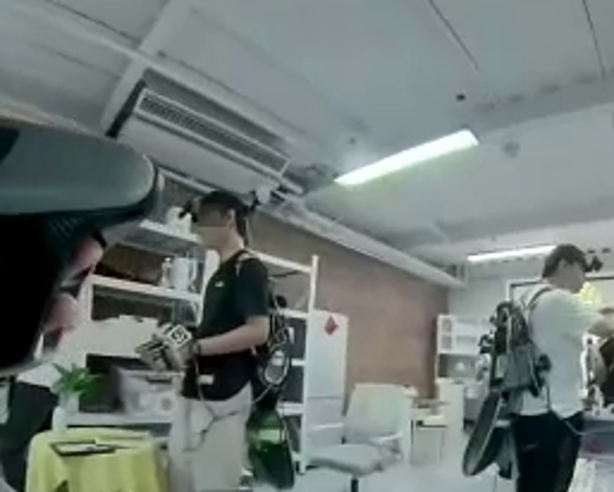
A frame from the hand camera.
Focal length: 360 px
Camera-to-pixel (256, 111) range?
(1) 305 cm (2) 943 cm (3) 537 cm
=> 1
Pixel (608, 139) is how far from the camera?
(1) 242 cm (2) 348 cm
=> 1
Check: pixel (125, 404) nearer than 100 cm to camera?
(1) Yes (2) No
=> 2
